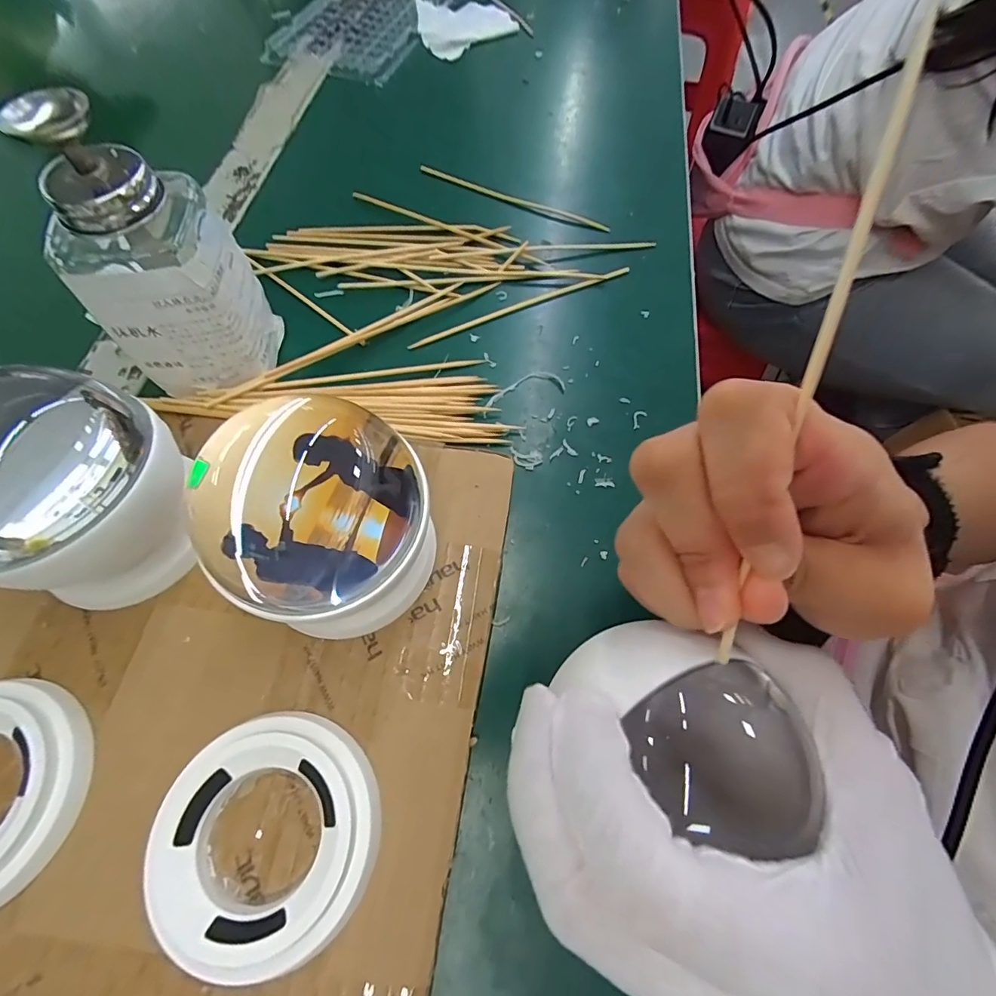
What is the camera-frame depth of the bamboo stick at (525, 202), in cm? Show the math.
Opposite edges: (420, 170), (609, 231)
True span parallel to the image plane ≈ 13.7 cm
Span in the image = √((609 - 420)² + (231 - 170)²) = 199 px
Focal length ≈ 480 px
Distance from the camera = focal length · true span / span in the image = 480 · 13.7 / 199 = 33.0 cm
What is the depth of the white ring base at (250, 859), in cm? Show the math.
Opposite edges: (262, 716), (262, 983)
True span parallel to the image plane ≈ 8.8 cm
Span in the image = 983 - 716 = 267 px
Distance from the camera = focal length · true span / span in the image = 480 · 8.8 / 267 = 15.8 cm
